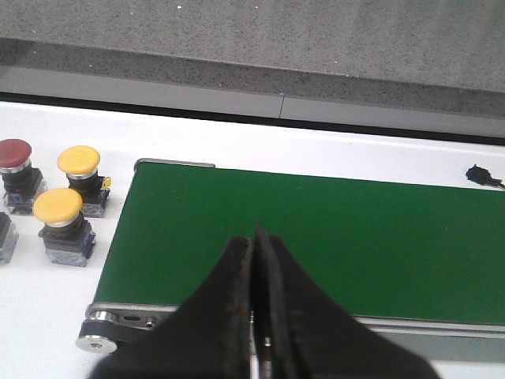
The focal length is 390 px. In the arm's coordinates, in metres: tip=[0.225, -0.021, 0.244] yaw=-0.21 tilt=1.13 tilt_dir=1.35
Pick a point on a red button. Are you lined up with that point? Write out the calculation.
Red button: at (14, 154)
Going straight down, the gripper lands: below the picture
Error right in the picture ≈ -0.213 m
Error up in the picture ≈ 0.210 m
Picture right, in the arm's axes = (cos(yaw), sin(yaw)) = (cos(-0.21), sin(-0.21)) = (0.978, -0.208)
Picture up, in the arm's axes = (-sin(yaw), cos(yaw)) = (0.208, 0.978)
Move = error right × picture right + error up × picture up = -0.213 × (0.978, -0.208) + 0.210 × (0.208, 0.978) = (-0.165, 0.250) m
Goal = tip + move = (0.225, -0.021) + (-0.165, 0.250) = (0.060, 0.229) m
Length of the move = √((-0.165)² + 0.250²) = 0.300 m
Lined up (within 0.02 m)? 0.300 ≥ 0.02, so no
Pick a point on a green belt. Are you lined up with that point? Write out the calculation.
Green belt: at (316, 238)
Going straight down, the gripper lands: below the picture
Error right in the picture ≈ 0.069 m
Error up in the picture ≈ 0.145 m
Picture right, in the arm's axes = (cos(yaw), sin(yaw)) = (cos(-0.21), sin(-0.21)) = (0.978, -0.208)
Picture up, in the arm's axes = (-sin(yaw), cos(yaw)) = (0.208, 0.978)
Move = error right × picture right + error up × picture up = 0.069 × (0.978, -0.208) + 0.145 × (0.208, 0.978) = (0.098, 0.127) m
Goal = tip + move = (0.225, -0.021) + (0.098, 0.127) = (0.323, 0.106) m
Length of the move = √(0.098² + 0.127²) = 0.160 m
Lined up (within 0.02 m)? 0.160 ≥ 0.02, so no
